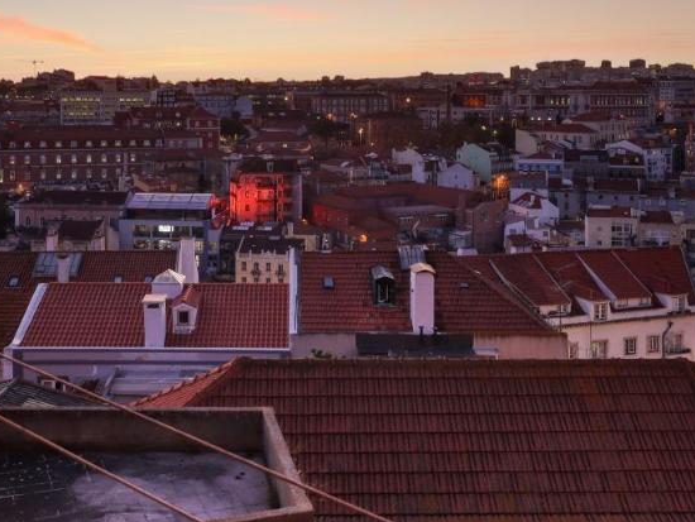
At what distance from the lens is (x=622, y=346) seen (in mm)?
40251

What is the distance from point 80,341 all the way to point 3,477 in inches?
745

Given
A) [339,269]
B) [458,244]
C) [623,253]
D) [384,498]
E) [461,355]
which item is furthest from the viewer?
[458,244]

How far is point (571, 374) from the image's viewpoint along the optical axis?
1537cm

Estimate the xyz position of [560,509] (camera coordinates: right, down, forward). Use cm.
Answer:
(235, 275, 1332)

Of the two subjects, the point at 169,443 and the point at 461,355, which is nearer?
the point at 169,443

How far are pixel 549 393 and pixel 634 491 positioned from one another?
1861 mm

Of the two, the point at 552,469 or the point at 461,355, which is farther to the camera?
the point at 461,355

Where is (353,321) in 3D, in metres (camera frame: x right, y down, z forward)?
(0.14, 1.53, 30.31)

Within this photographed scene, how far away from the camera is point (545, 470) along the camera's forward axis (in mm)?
13887

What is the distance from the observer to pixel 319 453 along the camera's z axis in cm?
1400

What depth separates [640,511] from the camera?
43.8ft

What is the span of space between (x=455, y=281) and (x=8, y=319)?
39.4ft

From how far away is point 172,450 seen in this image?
9.62 m

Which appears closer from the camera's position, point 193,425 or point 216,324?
point 193,425

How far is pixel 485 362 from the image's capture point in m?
15.8

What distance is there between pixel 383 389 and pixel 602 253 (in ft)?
96.4

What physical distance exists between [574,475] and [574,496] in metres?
0.34

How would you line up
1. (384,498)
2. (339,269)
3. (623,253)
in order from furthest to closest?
(623,253) > (339,269) > (384,498)

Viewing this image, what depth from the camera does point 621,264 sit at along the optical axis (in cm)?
4249

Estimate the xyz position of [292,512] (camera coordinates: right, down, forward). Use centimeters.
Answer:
(-33, 153, 725)

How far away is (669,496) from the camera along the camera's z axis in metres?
13.6

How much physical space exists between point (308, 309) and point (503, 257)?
13.0 metres
